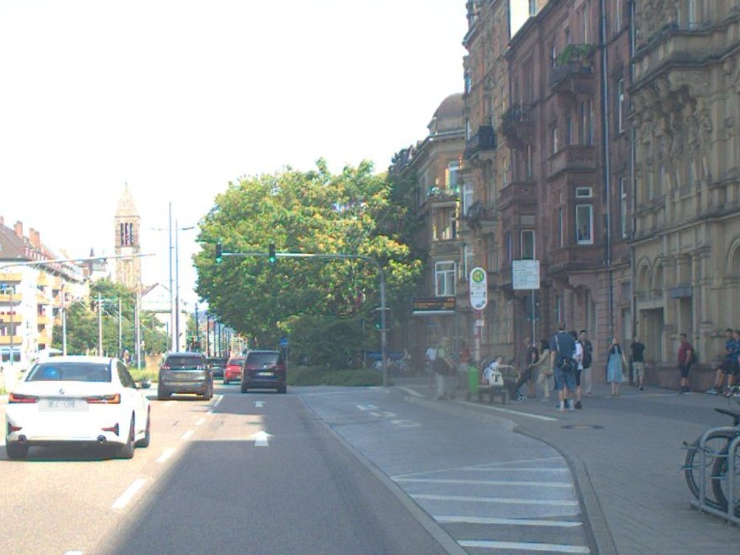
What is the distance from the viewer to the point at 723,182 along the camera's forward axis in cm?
3935

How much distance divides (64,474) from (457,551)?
7.68 metres

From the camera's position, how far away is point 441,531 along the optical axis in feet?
38.1

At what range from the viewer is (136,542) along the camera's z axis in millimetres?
10703

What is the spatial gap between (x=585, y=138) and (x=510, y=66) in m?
17.5

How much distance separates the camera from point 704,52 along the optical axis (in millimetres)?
40341

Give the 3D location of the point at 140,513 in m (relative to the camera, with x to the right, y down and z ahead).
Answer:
(-2.17, 2.13, 12.79)

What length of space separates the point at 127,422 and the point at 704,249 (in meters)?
24.9

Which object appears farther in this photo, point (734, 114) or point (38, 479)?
point (734, 114)

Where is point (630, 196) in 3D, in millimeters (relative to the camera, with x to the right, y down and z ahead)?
(9119, -2706, 49016)

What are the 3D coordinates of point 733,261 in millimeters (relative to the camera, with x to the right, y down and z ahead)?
(10156, -393, 39031)

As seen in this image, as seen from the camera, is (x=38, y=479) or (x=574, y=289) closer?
(x=38, y=479)

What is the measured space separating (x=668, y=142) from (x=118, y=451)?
28667 mm

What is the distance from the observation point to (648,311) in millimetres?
48203

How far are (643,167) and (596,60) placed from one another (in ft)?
21.0

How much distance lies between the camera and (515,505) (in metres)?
13.1

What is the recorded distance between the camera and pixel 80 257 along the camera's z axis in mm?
57269

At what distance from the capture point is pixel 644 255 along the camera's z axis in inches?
1867

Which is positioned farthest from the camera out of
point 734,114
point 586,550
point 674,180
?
point 674,180

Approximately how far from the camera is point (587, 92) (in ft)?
174

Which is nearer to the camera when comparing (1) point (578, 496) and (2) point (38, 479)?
(1) point (578, 496)

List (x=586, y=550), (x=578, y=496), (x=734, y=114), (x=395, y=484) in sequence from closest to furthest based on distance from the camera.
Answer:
(x=586, y=550)
(x=578, y=496)
(x=395, y=484)
(x=734, y=114)

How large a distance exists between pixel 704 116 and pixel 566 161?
41.9ft
